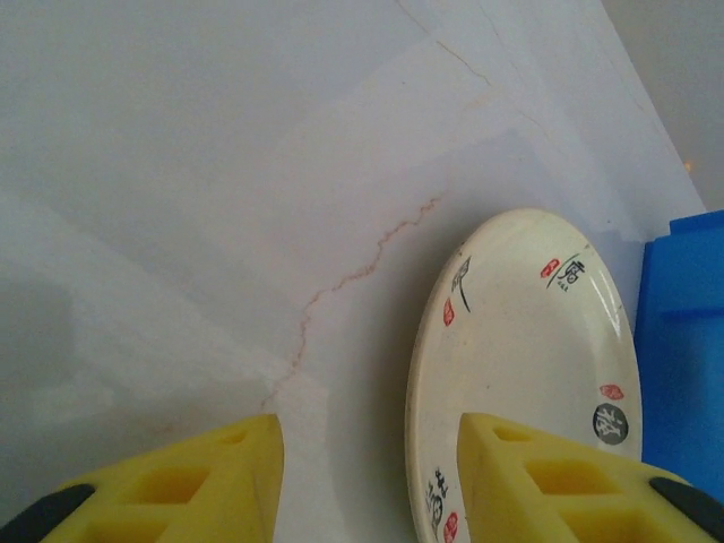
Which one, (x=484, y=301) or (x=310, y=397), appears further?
(x=484, y=301)

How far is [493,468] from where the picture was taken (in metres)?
0.069

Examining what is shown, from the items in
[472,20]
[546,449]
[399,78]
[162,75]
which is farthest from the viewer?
[472,20]

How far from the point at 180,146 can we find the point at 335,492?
97 mm

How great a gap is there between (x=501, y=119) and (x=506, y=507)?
16.7 centimetres

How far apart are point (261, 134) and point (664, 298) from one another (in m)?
0.244

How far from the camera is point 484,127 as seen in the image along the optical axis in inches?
7.21

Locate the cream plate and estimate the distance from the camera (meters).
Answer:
[532,362], 0.186 meters

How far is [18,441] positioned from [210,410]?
35mm

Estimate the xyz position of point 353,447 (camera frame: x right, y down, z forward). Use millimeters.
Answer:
(-3, 50, 124)

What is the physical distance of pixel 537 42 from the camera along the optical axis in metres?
0.222

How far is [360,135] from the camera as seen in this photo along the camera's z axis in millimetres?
139

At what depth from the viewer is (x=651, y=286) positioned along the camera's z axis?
0.855ft

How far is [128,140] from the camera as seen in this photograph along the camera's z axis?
96 millimetres

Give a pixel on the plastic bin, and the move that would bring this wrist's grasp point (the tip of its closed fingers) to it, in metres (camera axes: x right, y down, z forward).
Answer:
[684,339], offset (0.168, 0.002, 0.138)

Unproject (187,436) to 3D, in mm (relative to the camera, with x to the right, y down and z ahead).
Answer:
(-39, 37, 98)

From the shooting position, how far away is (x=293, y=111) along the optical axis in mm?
124

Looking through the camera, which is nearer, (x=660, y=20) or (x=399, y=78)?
(x=399, y=78)

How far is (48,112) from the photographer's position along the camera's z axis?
87 millimetres
